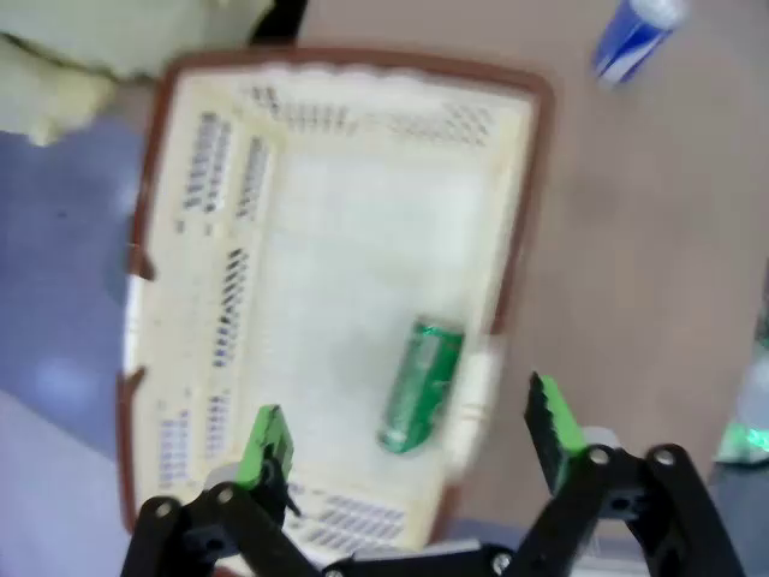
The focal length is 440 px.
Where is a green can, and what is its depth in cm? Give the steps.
Location: (421, 385)
Edges: (395, 380), (449, 398)
Span in the image = √((449 - 395)² + (398 - 380)²) = 57 px
Actual span ≈ 5.6 cm
Distance = focal length × actual span / span in the image = 440 × 5.6 / 57 = 43.2 cm
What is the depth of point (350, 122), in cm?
34.6
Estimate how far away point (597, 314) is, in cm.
40.8
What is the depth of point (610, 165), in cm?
39.0
